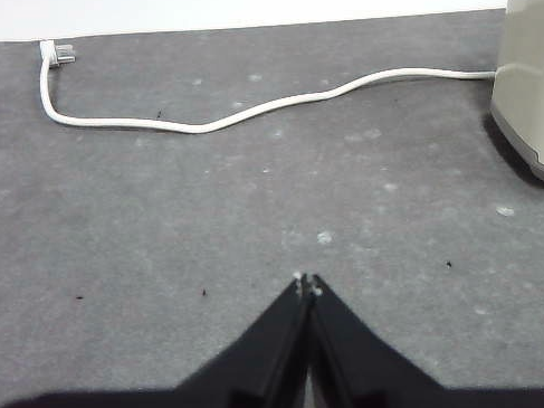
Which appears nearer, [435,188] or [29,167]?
[435,188]

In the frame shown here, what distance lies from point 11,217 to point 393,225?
0.900ft

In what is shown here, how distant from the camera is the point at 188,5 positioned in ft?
2.401

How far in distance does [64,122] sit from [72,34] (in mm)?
313

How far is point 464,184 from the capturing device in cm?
36.4

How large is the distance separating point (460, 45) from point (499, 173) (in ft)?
0.977

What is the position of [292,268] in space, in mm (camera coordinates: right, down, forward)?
(12, 40, 311)

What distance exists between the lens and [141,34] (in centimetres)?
75.0

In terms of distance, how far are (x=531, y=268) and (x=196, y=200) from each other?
231 mm

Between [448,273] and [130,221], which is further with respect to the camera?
[130,221]

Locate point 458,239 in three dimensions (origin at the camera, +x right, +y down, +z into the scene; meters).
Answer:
(0.119, 0.023, 0.317)

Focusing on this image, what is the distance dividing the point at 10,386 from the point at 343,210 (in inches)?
8.55

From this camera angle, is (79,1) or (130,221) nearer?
(130,221)

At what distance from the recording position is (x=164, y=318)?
29.0 centimetres

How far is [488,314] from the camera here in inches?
10.50

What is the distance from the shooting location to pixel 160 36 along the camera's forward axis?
731 mm

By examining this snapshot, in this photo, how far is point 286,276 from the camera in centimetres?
30.6

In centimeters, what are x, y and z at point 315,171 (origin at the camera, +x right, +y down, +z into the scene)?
(3.4, -2.6, 39.8)

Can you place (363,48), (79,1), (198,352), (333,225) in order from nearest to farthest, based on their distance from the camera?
(198,352), (333,225), (363,48), (79,1)

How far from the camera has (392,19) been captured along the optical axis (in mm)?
718

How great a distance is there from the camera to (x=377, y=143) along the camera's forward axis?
1.398 ft

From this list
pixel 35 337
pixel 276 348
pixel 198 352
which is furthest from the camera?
pixel 35 337

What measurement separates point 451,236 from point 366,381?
261 mm
